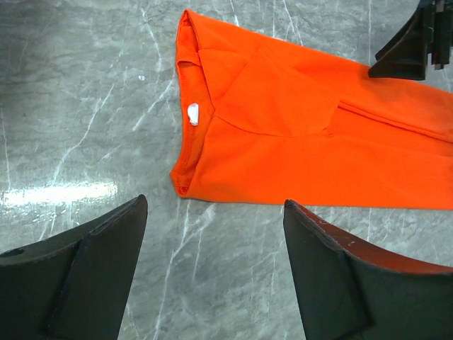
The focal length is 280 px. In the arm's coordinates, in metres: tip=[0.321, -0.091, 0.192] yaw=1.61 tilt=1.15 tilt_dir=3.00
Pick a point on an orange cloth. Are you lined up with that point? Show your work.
Orange cloth: at (296, 125)
Going straight down, the gripper lands at: (160, 220)
Offset right in the image ~ 0.174 m
Offset up in the image ~ 0.135 m
Image right, in the arm's axes = (cos(yaw), sin(yaw)) = (cos(1.61), sin(1.61)) = (-0.039, 0.999)
Image up, in the arm's axes = (-sin(yaw), cos(yaw)) = (-0.999, -0.039)
Move = offset right * image right + offset up * image up = 0.174 * (-0.039, 0.999) + 0.135 * (-0.999, -0.039) = (-0.142, 0.169) m
Goal = tip + move = (0.321, -0.091) + (-0.142, 0.169) = (0.179, 0.078) m
Distance to move = sqrt((-0.142)**2 + 0.169**2) = 0.221 m
Lined up (within 0.02 m)? 0.221 >= 0.02, so no
